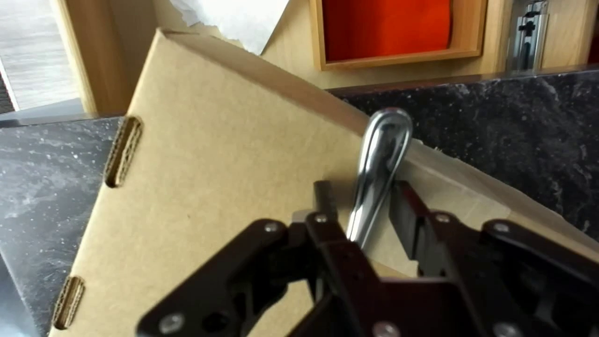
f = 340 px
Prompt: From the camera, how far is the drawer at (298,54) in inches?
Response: 14.6 in.

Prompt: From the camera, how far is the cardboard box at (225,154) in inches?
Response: 6.4 in.

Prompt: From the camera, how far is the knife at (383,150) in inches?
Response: 6.1 in.

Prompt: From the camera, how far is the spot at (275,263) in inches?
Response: 4.6 in.

